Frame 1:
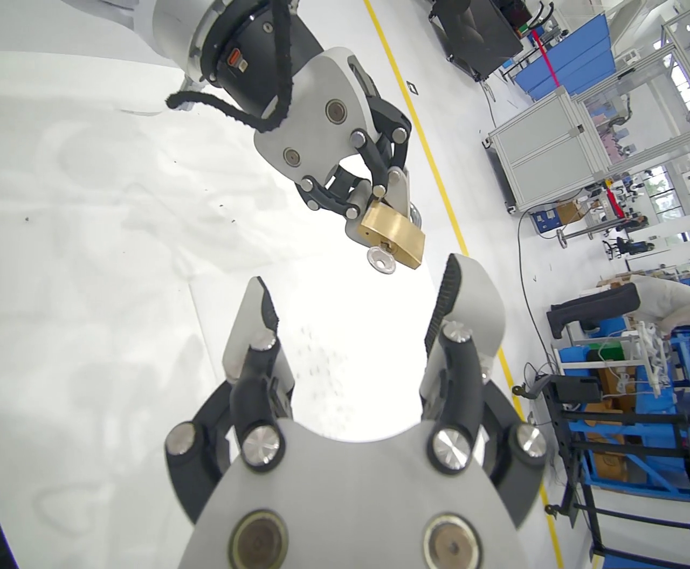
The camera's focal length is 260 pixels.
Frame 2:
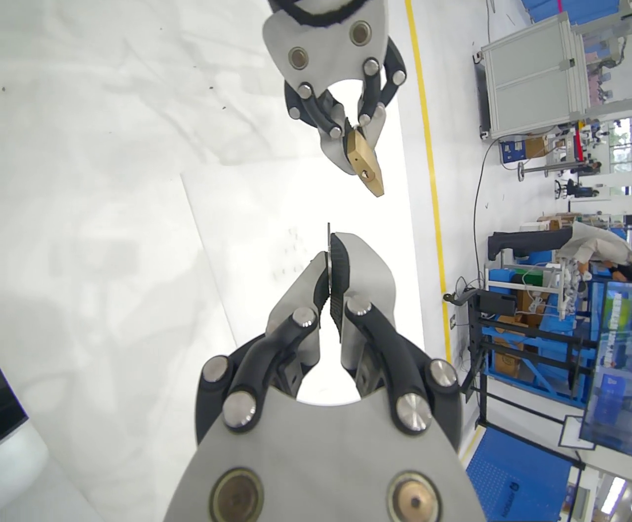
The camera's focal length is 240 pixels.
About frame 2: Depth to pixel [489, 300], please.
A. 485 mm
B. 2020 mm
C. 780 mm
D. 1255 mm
B
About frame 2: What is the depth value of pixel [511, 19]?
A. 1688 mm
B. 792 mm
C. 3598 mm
C
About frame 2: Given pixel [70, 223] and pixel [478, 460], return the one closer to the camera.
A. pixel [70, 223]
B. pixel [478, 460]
A
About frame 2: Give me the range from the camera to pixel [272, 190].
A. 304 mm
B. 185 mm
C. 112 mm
A
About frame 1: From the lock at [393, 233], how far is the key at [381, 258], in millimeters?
17 mm
